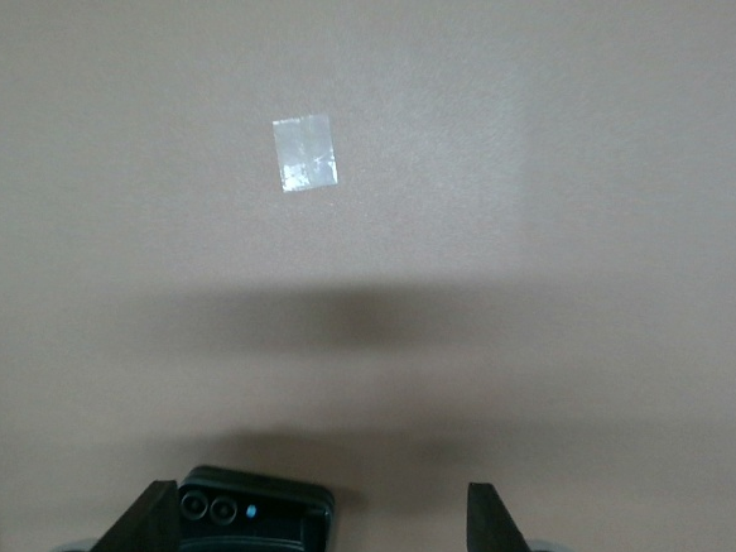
What is the separation between the fingertips and the phone at pixel (250,543) (meters)? Roughly is fine. -> 0.07
